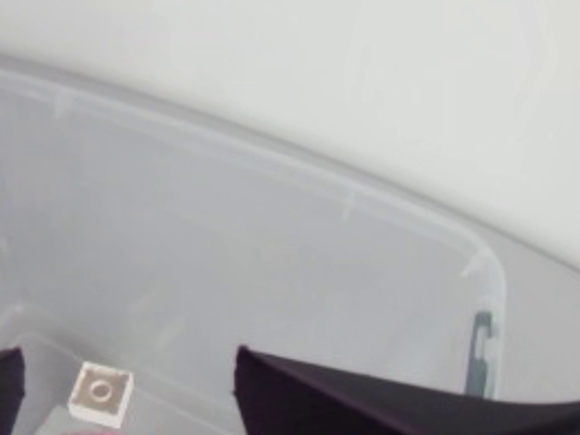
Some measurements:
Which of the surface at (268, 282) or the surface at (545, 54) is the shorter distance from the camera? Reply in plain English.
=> The surface at (268, 282) sits closer.
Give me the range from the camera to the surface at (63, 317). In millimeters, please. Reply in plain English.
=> Roughly 315 mm.
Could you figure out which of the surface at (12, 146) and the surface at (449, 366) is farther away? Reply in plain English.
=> The surface at (12, 146) is deeper.
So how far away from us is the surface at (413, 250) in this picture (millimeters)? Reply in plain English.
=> Approximately 206 mm.
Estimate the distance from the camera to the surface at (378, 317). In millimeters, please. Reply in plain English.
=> It's roughly 229 mm from the lens.
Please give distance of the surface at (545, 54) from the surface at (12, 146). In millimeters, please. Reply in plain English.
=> About 428 mm.
